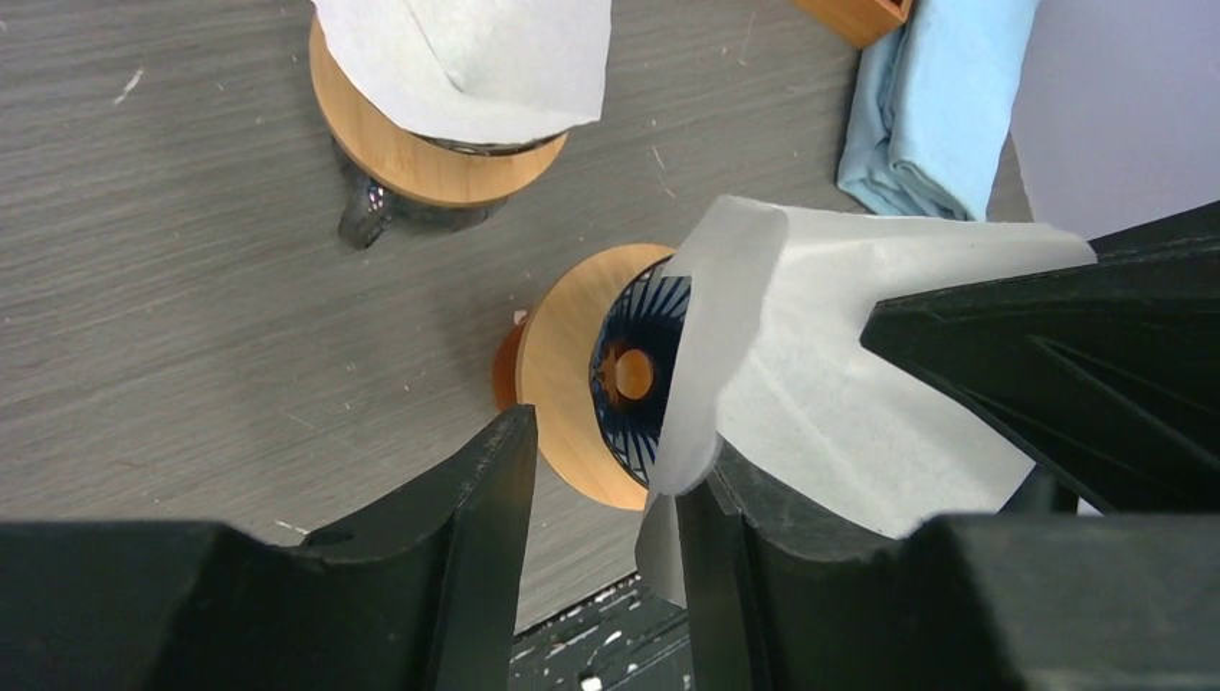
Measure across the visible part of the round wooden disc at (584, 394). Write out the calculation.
Physical span ≈ 10.2 cm
Opposite edges: (574, 487), (600, 252)
Apparent span = √((600 − 574)² + (487 − 252)²) = 236 px
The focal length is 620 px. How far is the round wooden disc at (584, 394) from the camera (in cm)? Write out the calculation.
Depth = focal length × physical span ÷ apparent span = 620 × 10.2 ÷ 236 = 26.8 cm
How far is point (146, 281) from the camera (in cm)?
32.6
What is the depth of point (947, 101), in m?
0.473
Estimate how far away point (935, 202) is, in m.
0.487
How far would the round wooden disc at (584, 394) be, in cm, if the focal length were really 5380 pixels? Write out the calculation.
Depth = focal length × physical span ÷ apparent span = 5380 × 10.2 ÷ 236 = 232.5 cm
